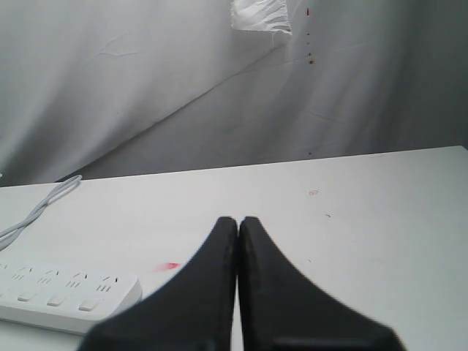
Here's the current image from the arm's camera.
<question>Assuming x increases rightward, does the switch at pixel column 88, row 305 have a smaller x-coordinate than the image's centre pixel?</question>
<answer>yes</answer>
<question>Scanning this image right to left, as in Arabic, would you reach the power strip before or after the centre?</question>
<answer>after</answer>
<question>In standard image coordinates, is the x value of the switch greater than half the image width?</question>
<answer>no</answer>
